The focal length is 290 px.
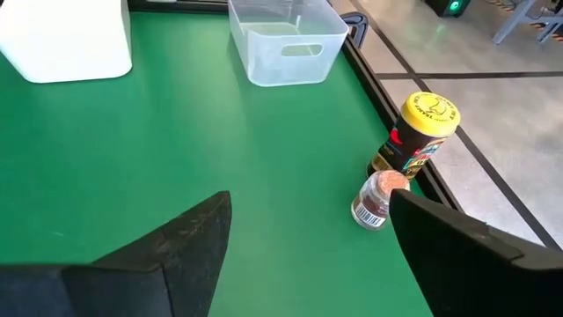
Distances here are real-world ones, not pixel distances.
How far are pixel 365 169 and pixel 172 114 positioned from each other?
0.245 m

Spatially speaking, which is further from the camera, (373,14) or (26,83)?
(373,14)

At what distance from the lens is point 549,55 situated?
2.473 meters

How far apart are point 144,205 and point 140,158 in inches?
2.38

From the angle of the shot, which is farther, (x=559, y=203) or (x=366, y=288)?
(x=559, y=203)

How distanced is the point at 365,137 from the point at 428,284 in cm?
30.6

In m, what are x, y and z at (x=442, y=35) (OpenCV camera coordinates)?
(1.410, -1.062, 2.455)

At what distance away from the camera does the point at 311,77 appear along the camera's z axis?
1.377 feet

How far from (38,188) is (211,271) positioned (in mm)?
278

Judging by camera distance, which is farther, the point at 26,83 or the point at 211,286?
the point at 26,83

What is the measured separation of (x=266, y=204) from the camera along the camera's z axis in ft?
0.963

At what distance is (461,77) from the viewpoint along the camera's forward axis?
6.779ft

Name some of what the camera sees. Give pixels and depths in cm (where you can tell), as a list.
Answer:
- clear tray (286, 40)
- yellow-lidded jar (420, 130): 25.0 cm

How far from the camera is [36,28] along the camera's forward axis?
303 mm

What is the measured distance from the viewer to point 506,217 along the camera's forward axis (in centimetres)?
133.1

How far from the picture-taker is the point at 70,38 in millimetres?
321

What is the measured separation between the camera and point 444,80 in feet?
6.585

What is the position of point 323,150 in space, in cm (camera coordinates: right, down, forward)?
(5.3, -1.0, 35.2)
